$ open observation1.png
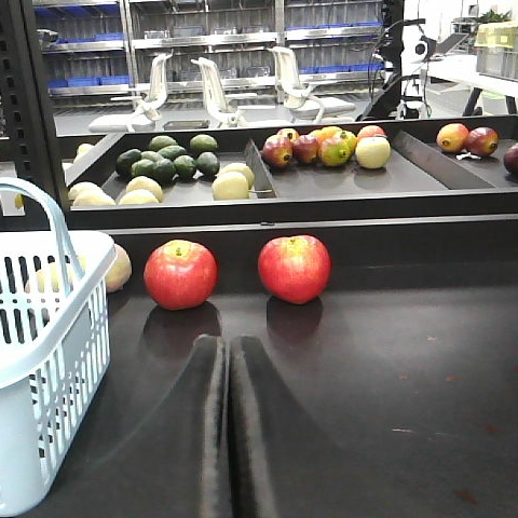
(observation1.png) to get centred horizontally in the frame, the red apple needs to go right.
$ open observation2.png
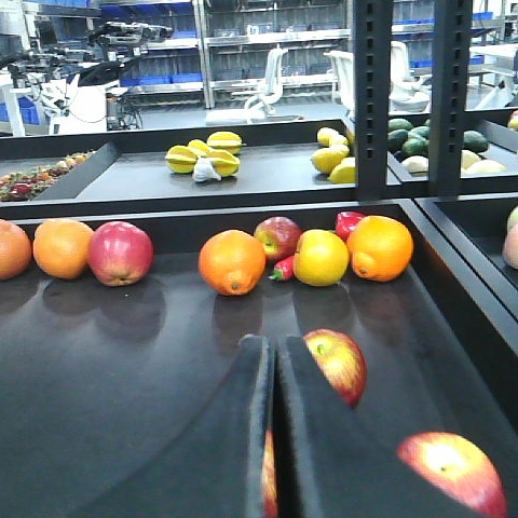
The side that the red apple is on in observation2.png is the left.
